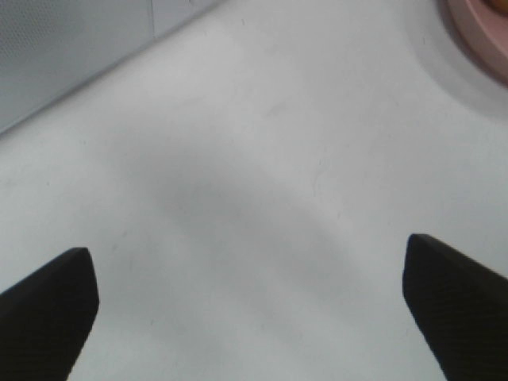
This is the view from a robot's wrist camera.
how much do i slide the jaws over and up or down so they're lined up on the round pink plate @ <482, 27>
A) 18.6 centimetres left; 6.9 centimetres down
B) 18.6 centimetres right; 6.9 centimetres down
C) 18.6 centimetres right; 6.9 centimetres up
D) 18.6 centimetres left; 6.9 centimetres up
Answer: C
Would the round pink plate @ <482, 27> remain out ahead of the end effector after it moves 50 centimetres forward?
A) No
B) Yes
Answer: A
